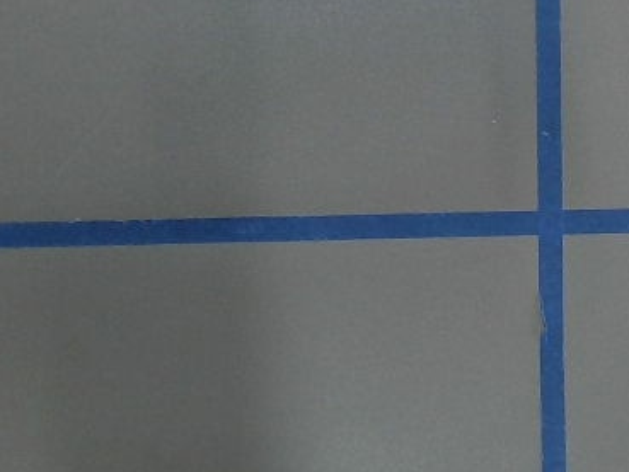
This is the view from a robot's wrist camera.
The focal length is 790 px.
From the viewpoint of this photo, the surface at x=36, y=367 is 33.4 cm away.
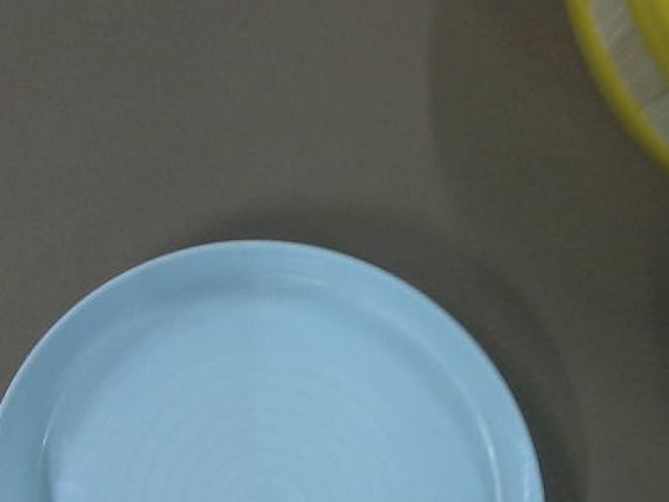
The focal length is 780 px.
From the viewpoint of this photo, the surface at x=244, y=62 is 29.4 cm away.
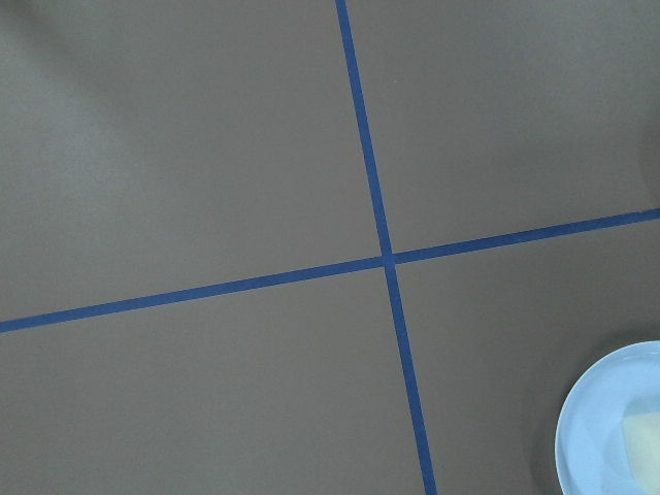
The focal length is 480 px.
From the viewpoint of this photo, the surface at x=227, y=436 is 42.6 cm away.
